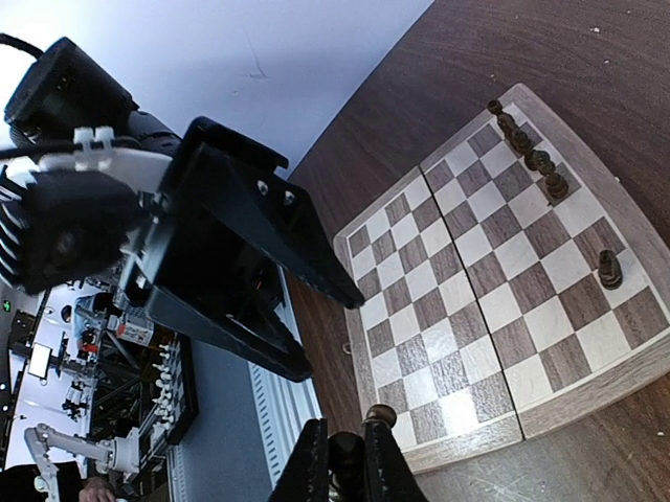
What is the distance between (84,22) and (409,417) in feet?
2.474

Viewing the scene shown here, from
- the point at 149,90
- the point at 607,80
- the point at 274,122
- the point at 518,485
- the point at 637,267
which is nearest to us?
the point at 637,267

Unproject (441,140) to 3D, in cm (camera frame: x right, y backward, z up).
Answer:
(12.0, -39.8, 12.8)

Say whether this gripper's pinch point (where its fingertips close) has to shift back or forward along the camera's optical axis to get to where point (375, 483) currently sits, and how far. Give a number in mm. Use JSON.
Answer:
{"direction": "back", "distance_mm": 30}

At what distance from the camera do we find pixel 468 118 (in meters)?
0.373

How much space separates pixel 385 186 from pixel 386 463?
40.1 centimetres

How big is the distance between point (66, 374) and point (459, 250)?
3.928 m

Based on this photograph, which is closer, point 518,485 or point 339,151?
point 518,485

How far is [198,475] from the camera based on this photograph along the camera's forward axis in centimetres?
54.5

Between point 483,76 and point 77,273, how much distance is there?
44.1 centimetres

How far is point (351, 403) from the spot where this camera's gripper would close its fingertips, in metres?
0.286

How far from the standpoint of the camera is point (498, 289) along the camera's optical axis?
0.253 m

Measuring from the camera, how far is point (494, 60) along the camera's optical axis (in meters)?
0.371

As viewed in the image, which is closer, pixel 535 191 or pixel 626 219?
pixel 626 219

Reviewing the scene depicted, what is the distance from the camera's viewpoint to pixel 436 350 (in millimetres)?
276

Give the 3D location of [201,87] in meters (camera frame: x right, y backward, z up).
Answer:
(-0.258, -0.582, 0.300)

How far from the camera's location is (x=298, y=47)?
579 mm

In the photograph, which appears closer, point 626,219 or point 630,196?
point 626,219

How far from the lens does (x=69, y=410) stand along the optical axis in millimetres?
2652

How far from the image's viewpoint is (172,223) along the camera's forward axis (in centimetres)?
14.2

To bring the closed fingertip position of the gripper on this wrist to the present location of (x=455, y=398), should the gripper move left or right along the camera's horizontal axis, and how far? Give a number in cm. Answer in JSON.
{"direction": "right", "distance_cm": 8.7}

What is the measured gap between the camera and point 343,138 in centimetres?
57.6

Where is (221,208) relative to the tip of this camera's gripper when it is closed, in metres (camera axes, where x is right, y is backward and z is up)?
(-0.048, -0.042, 0.070)

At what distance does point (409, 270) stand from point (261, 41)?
0.499 metres

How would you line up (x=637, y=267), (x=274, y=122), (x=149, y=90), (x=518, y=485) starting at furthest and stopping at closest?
(x=274, y=122), (x=149, y=90), (x=518, y=485), (x=637, y=267)

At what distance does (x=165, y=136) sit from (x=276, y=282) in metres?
0.393

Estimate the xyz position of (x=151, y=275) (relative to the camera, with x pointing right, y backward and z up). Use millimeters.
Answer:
(-85, -144, -12)
